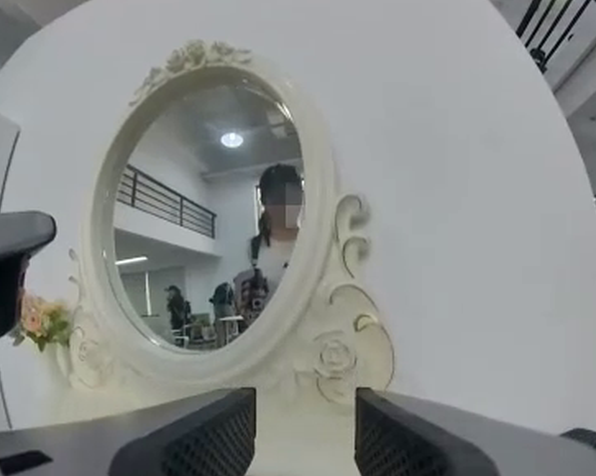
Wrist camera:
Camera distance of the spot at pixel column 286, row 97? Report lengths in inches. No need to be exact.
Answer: 16 inches.
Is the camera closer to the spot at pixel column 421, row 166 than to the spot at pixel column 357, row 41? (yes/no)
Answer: Yes.
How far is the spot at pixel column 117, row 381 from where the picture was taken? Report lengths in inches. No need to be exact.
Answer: 15 inches.
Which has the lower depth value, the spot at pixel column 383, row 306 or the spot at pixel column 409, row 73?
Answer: The spot at pixel column 383, row 306.
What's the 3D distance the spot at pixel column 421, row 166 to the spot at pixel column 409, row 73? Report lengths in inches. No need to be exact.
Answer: 8 inches.
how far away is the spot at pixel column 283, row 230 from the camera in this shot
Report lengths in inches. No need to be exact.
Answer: 16 inches.
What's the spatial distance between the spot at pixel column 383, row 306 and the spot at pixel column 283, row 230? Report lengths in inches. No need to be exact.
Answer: 8 inches.
